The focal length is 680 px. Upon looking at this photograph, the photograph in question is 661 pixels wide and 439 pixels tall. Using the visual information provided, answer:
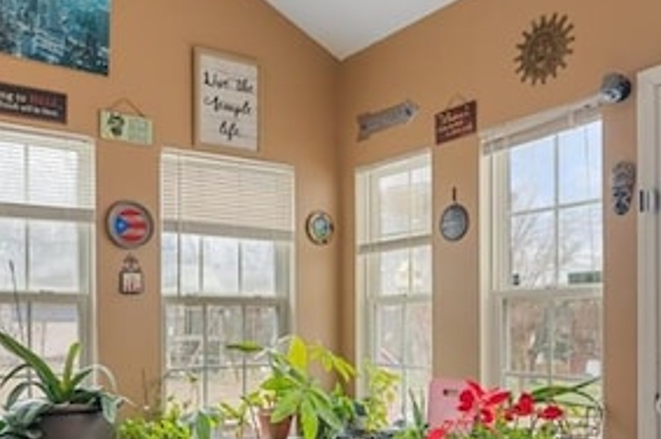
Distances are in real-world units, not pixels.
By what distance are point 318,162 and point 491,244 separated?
1176 millimetres

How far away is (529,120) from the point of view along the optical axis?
2.96m

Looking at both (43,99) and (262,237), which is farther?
(262,237)

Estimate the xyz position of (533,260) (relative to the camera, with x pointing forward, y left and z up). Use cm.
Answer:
(297, -86, -19)

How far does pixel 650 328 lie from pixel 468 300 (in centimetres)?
85

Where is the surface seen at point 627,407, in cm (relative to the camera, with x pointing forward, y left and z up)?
(248, -109, -70)

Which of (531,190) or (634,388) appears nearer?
(634,388)

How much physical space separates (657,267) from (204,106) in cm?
215

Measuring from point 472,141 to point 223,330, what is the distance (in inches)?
59.8

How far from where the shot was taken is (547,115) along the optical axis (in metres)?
2.90

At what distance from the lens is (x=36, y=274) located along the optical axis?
2.91 meters

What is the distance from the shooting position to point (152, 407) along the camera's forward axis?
10.0 ft

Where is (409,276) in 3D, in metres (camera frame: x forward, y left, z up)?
(3.54, -0.40, -0.31)

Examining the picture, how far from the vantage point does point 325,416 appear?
9.96 feet

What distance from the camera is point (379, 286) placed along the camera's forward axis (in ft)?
12.2

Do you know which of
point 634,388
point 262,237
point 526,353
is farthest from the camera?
point 262,237

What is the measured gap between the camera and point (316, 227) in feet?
12.4

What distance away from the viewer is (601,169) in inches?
107

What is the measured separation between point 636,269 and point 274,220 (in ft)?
6.01

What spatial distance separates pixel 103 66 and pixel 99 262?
89 cm

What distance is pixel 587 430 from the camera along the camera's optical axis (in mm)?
2648

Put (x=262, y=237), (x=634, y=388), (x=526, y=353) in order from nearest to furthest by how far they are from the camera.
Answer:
(x=634, y=388) < (x=526, y=353) < (x=262, y=237)
